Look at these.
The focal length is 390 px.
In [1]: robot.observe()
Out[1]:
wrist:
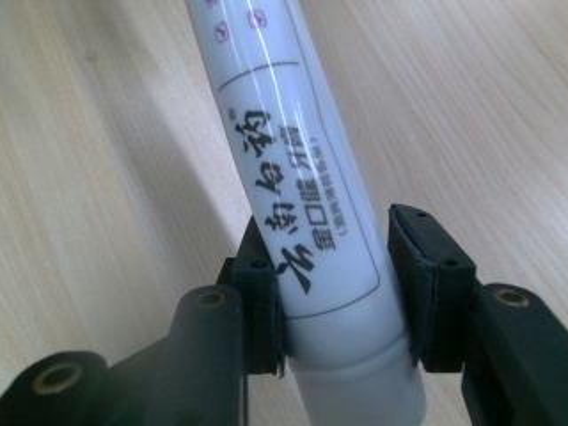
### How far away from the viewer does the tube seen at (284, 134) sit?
That's 7.5 cm.

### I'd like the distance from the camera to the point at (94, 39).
About 19.0 cm from the camera.

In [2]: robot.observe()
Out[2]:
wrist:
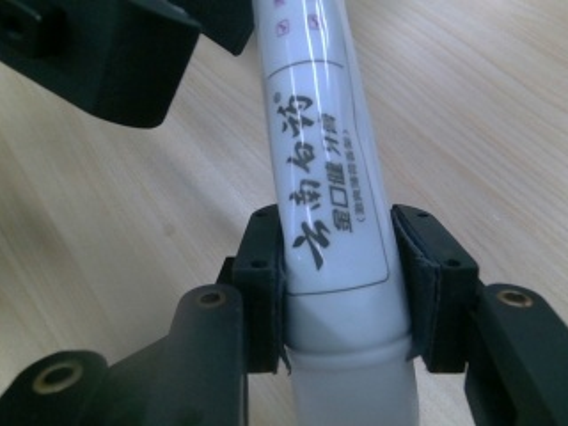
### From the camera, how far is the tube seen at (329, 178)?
The depth is 8.1 cm.

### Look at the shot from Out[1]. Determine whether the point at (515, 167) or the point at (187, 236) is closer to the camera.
The point at (187, 236) sits closer.

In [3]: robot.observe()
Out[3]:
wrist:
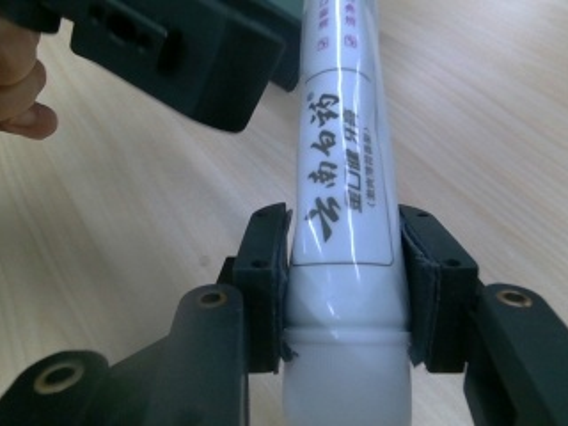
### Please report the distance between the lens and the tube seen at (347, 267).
Its depth is about 7.8 cm.

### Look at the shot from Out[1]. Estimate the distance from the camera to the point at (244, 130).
About 7.7 cm from the camera.

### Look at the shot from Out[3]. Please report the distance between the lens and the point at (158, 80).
Estimated at 8.3 cm.

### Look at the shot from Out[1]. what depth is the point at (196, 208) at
Depth: 17.1 cm.

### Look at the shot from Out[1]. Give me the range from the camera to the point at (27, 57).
Estimated at 18.1 cm.

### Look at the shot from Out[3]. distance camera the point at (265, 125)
Roughly 26.1 cm from the viewpoint.

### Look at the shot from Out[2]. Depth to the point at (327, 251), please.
It's about 7.9 cm away.

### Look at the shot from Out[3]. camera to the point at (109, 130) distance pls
It's roughly 27.0 cm from the lens.

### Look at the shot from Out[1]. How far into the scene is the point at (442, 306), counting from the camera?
Estimated at 7.3 cm.

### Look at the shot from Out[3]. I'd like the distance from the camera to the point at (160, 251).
21.4 cm or so.

